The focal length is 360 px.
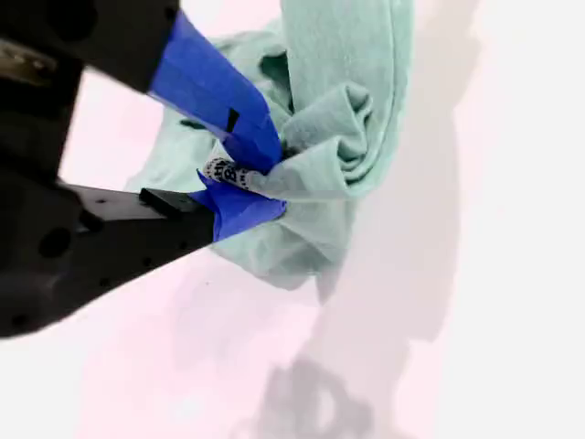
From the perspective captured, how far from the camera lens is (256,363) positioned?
0.174 m

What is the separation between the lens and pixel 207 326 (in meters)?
0.189

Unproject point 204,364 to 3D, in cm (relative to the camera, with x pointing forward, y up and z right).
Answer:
(18.7, -7.3, -4.7)

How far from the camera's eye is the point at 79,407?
0.220m

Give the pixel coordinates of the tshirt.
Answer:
[347,55]

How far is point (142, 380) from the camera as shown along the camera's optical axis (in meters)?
0.203

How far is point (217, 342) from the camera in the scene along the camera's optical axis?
185 mm

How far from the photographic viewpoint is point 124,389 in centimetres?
20.7

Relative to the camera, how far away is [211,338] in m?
0.187

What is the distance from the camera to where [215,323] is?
187 millimetres
